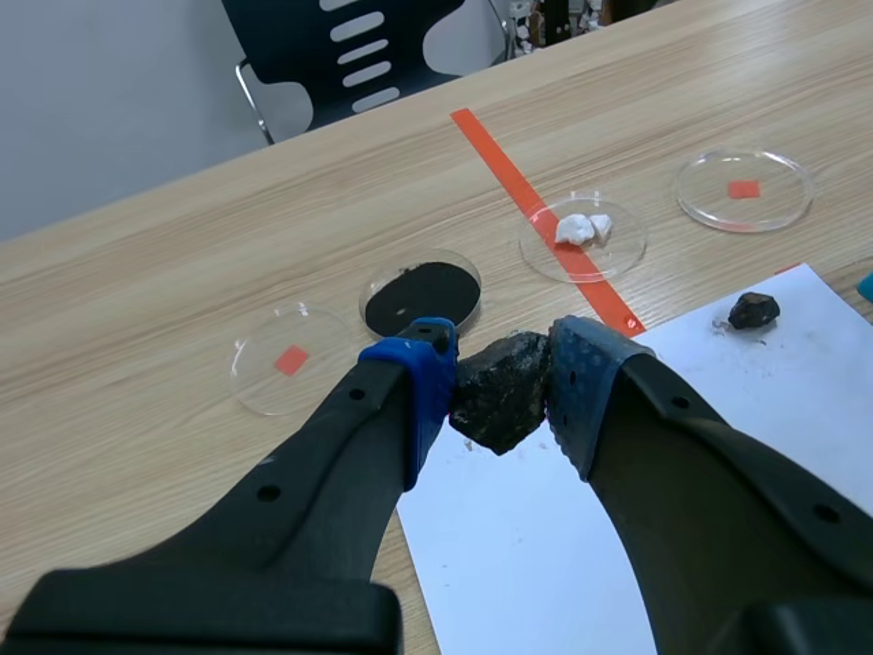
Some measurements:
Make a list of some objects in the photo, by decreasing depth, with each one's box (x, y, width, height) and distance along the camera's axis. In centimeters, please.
black chair: [222, 0, 242, 145], 107.1 cm
clear petri dish: [675, 147, 139, 85], 40.2 cm
black powder: [364, 262, 116, 75], 38.8 cm
white chunk: [555, 214, 40, 32], 38.7 cm
white chunk: [588, 214, 24, 30], 38.7 cm
clear petri dish: [518, 192, 130, 92], 38.1 cm
clear petri dish: [231, 302, 124, 113], 37.9 cm
red tape strip: [452, 109, 193, 228], 36.1 cm
white paper sheet: [400, 266, 473, 389], 27.0 cm

